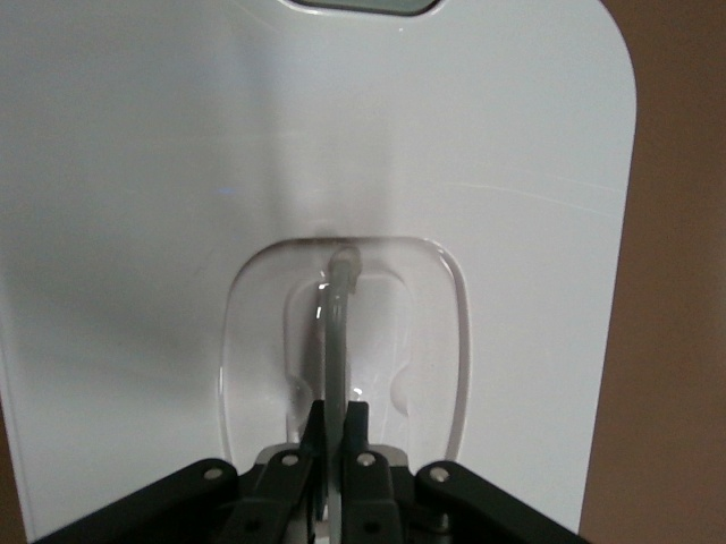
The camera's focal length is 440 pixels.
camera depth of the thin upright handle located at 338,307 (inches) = 6.1
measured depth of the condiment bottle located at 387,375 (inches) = not found
